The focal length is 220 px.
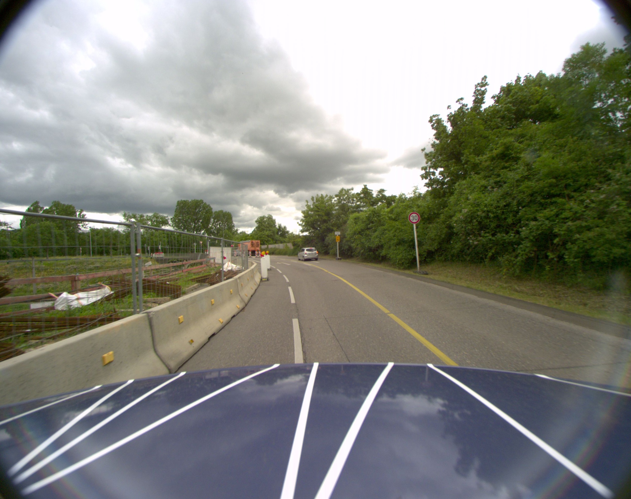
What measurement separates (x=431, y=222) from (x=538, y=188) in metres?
5.89

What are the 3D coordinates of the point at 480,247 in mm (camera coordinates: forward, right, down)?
(7870, 5831, -148)

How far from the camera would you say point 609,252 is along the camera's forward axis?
4.69m

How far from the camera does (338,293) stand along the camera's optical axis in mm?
8277

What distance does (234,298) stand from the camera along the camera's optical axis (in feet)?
19.7

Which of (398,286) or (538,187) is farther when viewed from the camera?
(398,286)

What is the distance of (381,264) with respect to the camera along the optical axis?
17.2m

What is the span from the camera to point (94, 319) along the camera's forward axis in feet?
17.5

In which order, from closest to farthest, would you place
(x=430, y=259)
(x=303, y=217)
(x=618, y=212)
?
(x=618, y=212)
(x=430, y=259)
(x=303, y=217)

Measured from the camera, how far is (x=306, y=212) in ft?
127

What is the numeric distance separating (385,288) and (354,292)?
1.38 meters

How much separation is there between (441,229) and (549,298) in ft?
17.5

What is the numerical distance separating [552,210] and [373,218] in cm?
1175

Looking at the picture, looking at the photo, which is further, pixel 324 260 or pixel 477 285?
pixel 324 260

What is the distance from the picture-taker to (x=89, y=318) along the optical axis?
5.43 metres

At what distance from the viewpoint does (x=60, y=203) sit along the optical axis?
262 ft

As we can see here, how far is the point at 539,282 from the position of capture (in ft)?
22.0

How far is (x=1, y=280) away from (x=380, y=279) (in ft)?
202

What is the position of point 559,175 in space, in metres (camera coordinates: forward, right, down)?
(5.97, 6.53, -2.06)

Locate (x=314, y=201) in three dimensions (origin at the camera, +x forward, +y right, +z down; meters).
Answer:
(37.34, -0.42, -8.42)

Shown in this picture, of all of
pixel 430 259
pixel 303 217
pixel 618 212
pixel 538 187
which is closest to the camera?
pixel 618 212

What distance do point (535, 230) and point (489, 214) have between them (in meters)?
1.60

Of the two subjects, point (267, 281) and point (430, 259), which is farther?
point (430, 259)
